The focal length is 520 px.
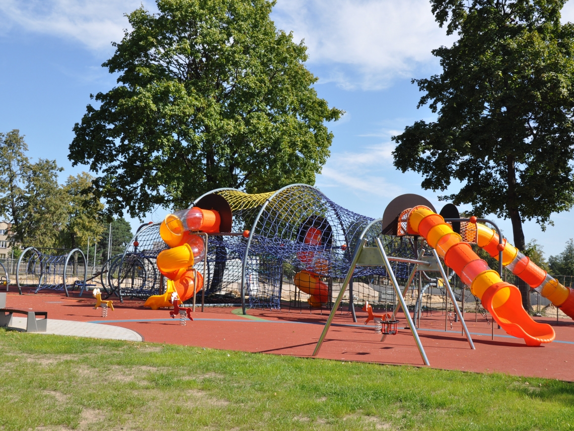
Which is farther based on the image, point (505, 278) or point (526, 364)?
point (505, 278)

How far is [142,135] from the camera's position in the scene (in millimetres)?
23422

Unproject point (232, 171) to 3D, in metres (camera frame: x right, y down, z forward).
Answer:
(-2.77, -2.22, 26.36)

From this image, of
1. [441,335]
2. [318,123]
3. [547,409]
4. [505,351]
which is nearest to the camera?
[547,409]

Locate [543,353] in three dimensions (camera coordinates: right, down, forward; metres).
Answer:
(5.27, 2.83, 10.67)

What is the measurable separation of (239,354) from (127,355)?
1.83 meters

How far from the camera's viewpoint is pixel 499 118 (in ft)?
71.4

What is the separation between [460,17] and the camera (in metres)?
24.3

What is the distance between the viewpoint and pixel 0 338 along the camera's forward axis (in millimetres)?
9672

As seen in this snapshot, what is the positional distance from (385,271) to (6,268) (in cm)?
2090

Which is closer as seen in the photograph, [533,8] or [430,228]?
[430,228]

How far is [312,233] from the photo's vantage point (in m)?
22.3

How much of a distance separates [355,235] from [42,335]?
1406 centimetres

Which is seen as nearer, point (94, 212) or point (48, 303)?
point (48, 303)

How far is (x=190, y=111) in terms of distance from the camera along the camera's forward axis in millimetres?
22688

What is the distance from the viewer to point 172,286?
17672mm

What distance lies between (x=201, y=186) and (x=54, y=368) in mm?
17869

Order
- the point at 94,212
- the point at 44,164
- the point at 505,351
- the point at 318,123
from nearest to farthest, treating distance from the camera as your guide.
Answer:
the point at 505,351 < the point at 318,123 < the point at 94,212 < the point at 44,164

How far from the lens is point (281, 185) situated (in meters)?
26.1

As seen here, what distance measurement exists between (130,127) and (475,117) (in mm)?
15519

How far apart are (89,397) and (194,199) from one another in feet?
65.2

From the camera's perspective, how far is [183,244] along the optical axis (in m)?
17.6

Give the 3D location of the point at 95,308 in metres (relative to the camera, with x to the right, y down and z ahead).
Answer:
(-6.12, 2.97, 16.66)
